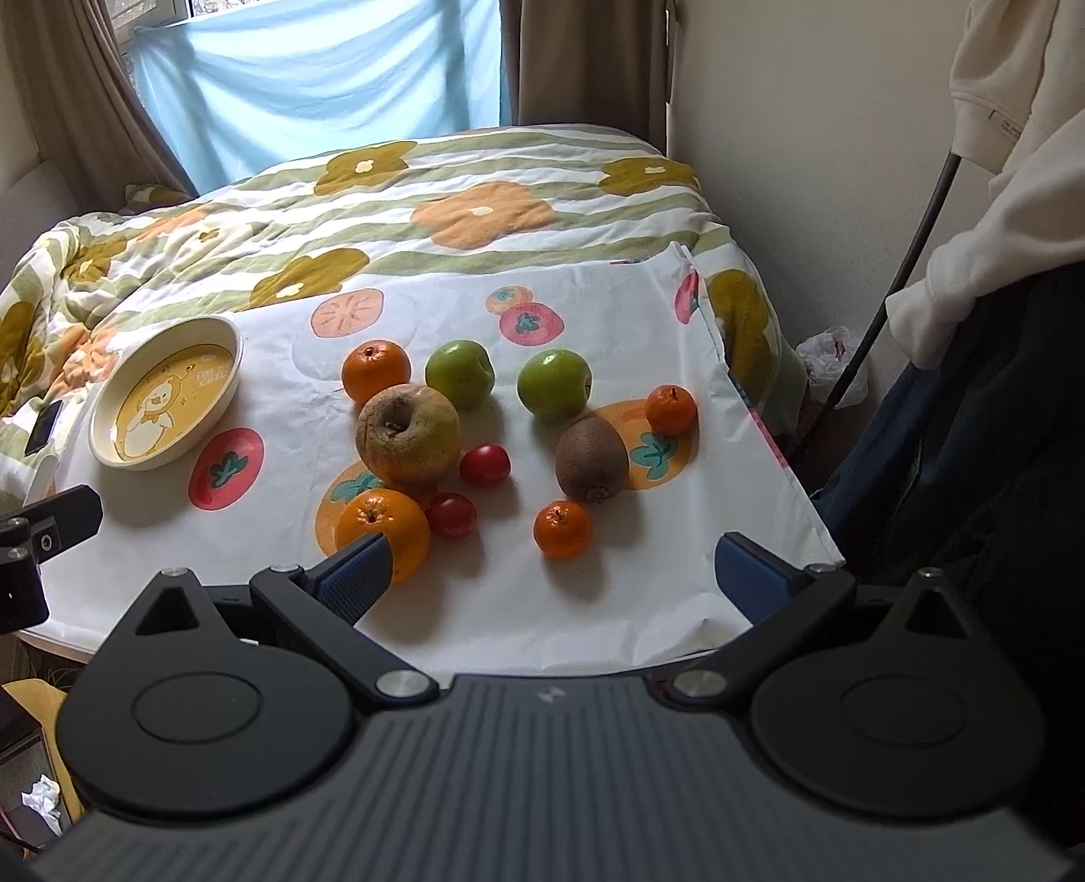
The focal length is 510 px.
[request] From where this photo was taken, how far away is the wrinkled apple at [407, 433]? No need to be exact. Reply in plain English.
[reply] The z-distance from the camera to the wrinkled apple at [407, 433] is 0.32 meters.
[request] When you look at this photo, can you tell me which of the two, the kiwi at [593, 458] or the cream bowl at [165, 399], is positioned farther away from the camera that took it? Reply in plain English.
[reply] Of the two, the kiwi at [593, 458] and the cream bowl at [165, 399], the farther is the cream bowl.
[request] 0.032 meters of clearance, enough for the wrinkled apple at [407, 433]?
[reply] No.
